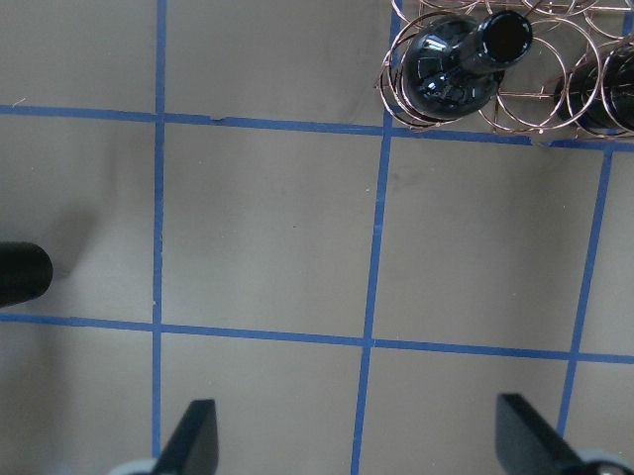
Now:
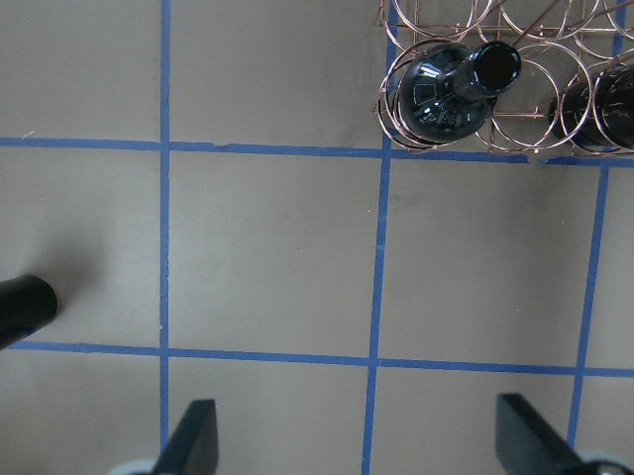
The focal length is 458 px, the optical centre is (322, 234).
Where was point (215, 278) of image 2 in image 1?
[209, 254]
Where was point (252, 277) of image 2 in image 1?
[247, 254]
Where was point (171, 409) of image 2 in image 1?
[163, 385]
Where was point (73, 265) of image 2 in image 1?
[65, 238]
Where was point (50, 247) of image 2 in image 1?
[41, 219]
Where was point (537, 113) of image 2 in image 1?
[543, 93]
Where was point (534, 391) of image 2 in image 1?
[527, 375]
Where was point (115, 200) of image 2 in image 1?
[108, 172]
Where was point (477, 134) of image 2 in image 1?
[481, 112]
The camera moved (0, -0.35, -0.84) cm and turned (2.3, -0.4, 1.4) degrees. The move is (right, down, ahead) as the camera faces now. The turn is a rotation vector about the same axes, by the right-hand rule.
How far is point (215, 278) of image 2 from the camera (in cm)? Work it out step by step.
In image 1: (209, 254)
Lens distortion: small
With the camera's turn undone = (209, 254) rotated by (-2.3, 0.4, -1.4) degrees = (213, 275)
Shift in y = 275 - 278 = -3 px, too small to triangulate
Depth ≈ 52.6 cm
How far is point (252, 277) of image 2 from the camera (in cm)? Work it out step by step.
In image 1: (247, 254)
Lens distortion: small
With the camera's turn undone = (247, 254) rotated by (-2.3, 0.4, -1.4) degrees = (251, 274)
Shift in y = 274 - 277 = -3 px, too small to triangulate
Depth ≈ 52.5 cm
